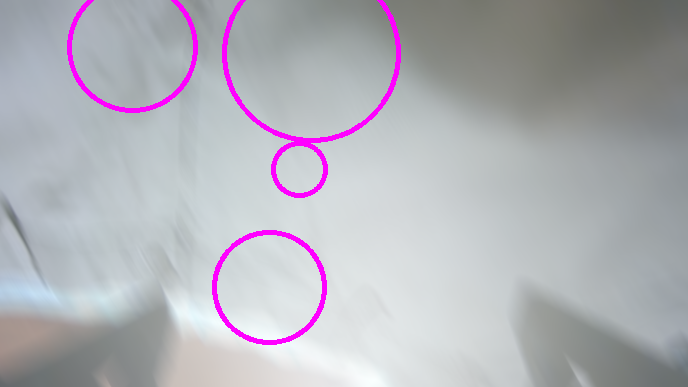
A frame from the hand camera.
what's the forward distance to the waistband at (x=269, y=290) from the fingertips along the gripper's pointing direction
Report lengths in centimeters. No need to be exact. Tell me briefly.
9 centimeters ahead.

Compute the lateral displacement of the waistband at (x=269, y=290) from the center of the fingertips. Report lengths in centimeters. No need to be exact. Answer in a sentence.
It comes to 4 centimeters to the left.

